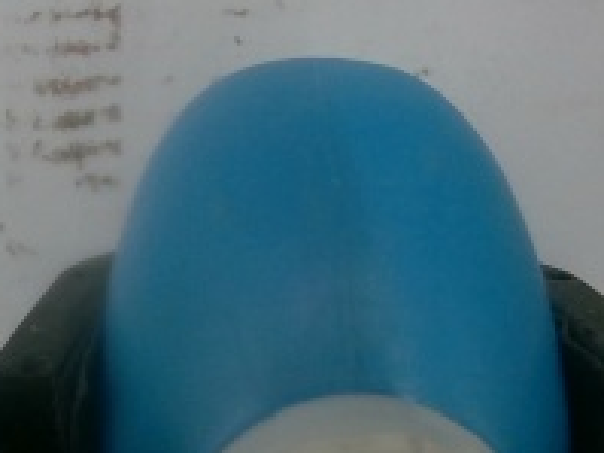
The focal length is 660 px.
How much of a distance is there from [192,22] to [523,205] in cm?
12.8

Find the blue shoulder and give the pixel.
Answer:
[332,302]

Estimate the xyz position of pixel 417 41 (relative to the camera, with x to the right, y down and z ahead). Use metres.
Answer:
(0.038, -0.061, 0.226)

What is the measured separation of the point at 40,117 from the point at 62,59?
21mm

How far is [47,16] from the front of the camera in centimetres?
21.5

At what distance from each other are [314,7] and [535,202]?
10.0 centimetres

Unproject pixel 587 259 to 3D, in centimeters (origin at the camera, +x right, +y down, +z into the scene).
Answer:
(9.8, 1.2, 23.6)

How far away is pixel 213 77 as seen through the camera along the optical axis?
22.1 centimetres

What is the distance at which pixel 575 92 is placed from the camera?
0.760 feet

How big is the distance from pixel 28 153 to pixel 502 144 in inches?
6.34

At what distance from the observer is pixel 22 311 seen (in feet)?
0.726

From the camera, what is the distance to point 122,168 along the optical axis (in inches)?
8.68

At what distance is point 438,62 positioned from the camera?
22.7 cm

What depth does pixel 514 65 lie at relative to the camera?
0.229m

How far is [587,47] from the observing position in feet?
0.757
